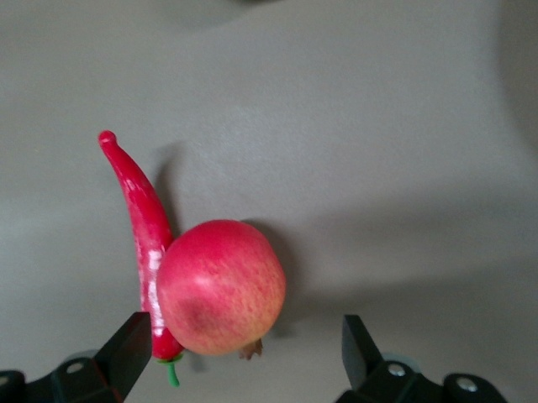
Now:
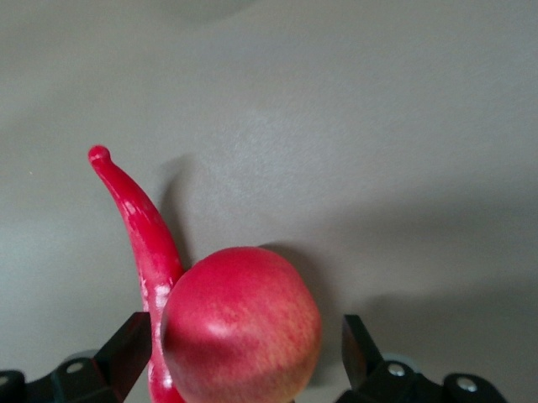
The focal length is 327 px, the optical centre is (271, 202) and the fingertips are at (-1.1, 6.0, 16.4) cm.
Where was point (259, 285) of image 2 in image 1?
[236, 247]
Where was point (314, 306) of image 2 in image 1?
[280, 268]
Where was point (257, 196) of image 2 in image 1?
[238, 179]
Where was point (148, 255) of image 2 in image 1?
[144, 225]
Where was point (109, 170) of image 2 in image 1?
[115, 151]
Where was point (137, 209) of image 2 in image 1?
[136, 186]
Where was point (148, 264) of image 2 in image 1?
[144, 233]
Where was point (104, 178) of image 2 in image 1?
[111, 158]
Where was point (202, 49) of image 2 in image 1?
[196, 51]
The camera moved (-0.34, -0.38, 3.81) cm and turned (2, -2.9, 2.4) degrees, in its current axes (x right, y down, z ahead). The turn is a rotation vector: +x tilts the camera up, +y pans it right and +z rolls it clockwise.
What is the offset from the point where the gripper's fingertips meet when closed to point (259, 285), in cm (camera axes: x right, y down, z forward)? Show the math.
In image 1: (236, 247)
Lens distortion: small
Without the rotation = (236, 247) rotated by (-2, 2.9, -2.4) degrees = (255, 260)
Disparity in y = 260 - 285 = -25 px
Pixels from centre = 260 - 202 = 58 px
Depth = (focal length * move down - pixels from centre * move ahead) / disparity = (327 * (-0.38) - 58 * 3.81) / (-25) = (-124.26 - 220.98) / (-25) = -345.24 / (-25) = 13.8 cm
Right of the camera = (x - centre x) * depth / focal length = (259 - 271) * 13.8 / 327 = -0.5 cm
Down from the camera = (y - centre y) * depth / focal length = (285 - 202) * 13.8 / 327 = 3.5 cm
From the fingertips = (right, down, depth) - fingertips = (-0.5, 3.5, 13.8) - (-1.1, 6.0, 16.4) = (0.6, -2.5, -2.6) cm
Between the fingers? no
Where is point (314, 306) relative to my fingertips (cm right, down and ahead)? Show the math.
In image 1: (280, 268)
Lens distortion: small
Without the rotation = (280, 268) rotated by (-2, 2.9, -2.4) degrees = (300, 279)
Disparity in y = 279 - 306 = -27 px
Pixels from centre = 279 - 202 = 77 px
Depth = (focal length * move down - pixels from centre * move ahead) / disparity = (327 * (-0.38) - 77 * 3.81) / (-27) = (-124.26 - 293.37) / (-27) = -417.63 / (-27) = 15.5 cm
Right of the camera = (x - centre x) * depth / focal length = (314 - 271) * 15.5 / 327 = 2.0 cm
Down from the camera = (y - centre y) * depth / focal length = (306 - 202) * 15.5 / 327 = 4.9 cm
From the fingertips = (right, down, depth) - fingertips = (2.0, 4.9, 15.5) - (-1.1, 6.0, 16.4) = (3.1, -1.1, -0.9) cm
Between the fingers? maybe
